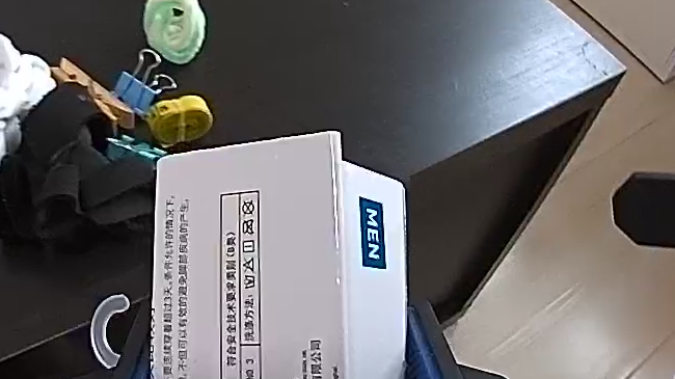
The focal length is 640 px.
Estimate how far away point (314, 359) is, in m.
0.088
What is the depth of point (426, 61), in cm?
37.6
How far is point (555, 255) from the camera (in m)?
0.762
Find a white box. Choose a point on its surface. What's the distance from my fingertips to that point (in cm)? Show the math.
Where the fingertips would meet: at (284, 333), depth ~ 13.1 cm
White box: at (279, 243), depth ~ 9.5 cm
Forward = object depth - fingertip depth = 9.5 - 13.1 = -3.6 cm
Right of the fingertips ~ -0.1 cm
Down from the fingertips ~ -2.3 cm
Total distance = sqrt(forward**2 + right**2 + down**2) = sqrt((-3.6)**2 + (-0.1)**2 + (-2.3)**2) = 4.3 cm
